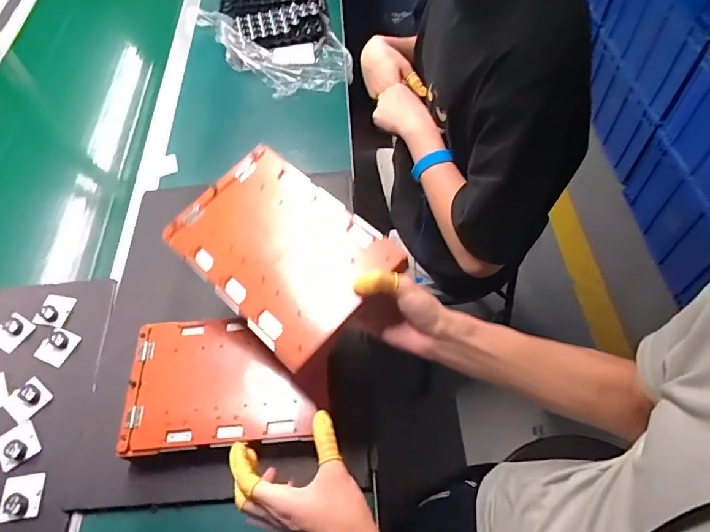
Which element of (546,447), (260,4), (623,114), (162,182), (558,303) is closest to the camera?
(546,447)

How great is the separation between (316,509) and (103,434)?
1.170 feet

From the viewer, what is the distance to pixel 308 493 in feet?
1.347

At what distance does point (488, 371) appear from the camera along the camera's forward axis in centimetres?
49.2

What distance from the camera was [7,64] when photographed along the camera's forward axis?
3.604 feet

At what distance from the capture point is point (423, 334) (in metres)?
0.484

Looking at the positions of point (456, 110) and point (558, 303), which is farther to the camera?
point (558, 303)

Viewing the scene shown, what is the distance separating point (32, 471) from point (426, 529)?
506 mm

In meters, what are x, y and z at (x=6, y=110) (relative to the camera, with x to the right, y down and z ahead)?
(-0.804, -0.358, 1.080)

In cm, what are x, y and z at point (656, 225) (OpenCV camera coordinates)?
(82.9, -11.2, 128.6)

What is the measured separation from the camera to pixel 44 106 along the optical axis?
3.905 feet

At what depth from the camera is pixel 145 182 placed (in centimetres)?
88.0

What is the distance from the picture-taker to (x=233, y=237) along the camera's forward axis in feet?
1.774

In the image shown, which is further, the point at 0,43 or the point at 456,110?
the point at 0,43

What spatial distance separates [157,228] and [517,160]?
55.8cm

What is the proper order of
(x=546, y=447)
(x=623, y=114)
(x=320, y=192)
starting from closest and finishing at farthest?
(x=320, y=192), (x=546, y=447), (x=623, y=114)

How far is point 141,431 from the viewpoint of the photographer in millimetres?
551

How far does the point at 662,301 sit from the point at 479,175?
1336 millimetres

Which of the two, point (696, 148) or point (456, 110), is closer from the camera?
point (456, 110)

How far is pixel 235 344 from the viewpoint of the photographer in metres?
0.604

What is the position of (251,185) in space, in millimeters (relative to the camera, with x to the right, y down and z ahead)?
(-126, -99, 573)

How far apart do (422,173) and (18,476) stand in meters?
0.643

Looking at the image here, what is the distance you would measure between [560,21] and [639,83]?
976 millimetres
